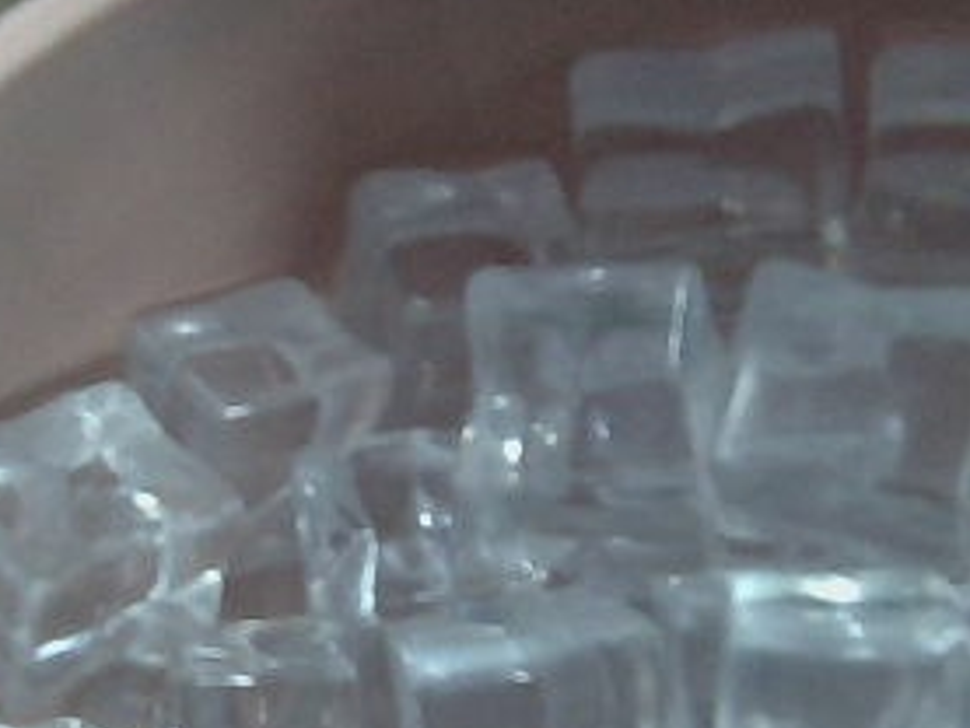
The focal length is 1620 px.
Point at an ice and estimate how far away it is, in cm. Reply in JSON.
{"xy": [877, 404], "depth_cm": 14.5}
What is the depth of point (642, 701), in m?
0.151
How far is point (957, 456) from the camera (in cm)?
14.6
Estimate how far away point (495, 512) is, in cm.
14.9
